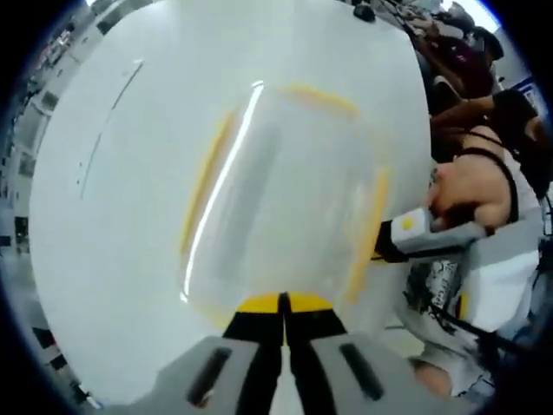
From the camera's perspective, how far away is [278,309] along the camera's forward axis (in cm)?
8.3

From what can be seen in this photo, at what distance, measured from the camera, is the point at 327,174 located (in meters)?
0.21

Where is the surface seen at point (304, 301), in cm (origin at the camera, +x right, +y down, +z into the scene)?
(1.4, 5.0, 8.7)

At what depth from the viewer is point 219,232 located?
0.651 ft

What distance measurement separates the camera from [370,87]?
0.22 metres

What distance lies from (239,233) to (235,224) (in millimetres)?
11

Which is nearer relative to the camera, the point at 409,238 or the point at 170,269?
the point at 409,238

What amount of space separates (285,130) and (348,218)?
0.422ft

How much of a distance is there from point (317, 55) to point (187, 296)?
1.307 feet

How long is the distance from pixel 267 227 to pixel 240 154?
9.0cm

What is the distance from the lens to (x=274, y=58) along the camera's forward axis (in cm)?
21.1

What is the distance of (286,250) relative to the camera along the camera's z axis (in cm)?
20.0

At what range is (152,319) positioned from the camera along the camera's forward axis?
0.19 meters

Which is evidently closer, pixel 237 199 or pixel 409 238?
pixel 409 238

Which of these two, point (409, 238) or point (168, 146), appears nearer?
point (409, 238)

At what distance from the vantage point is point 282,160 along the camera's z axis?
204mm

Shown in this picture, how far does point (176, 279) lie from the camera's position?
193mm

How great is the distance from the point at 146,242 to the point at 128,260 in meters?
0.05

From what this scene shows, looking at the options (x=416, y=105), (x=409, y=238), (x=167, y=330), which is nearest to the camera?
(x=409, y=238)

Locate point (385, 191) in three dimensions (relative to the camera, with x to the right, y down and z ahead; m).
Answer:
(0.143, -0.021, 0.208)

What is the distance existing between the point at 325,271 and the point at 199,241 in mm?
152

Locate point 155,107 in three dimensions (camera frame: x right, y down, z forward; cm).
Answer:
(-18.4, -15.1, 20.2)

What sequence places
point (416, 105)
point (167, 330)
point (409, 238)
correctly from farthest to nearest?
point (416, 105) > point (167, 330) > point (409, 238)
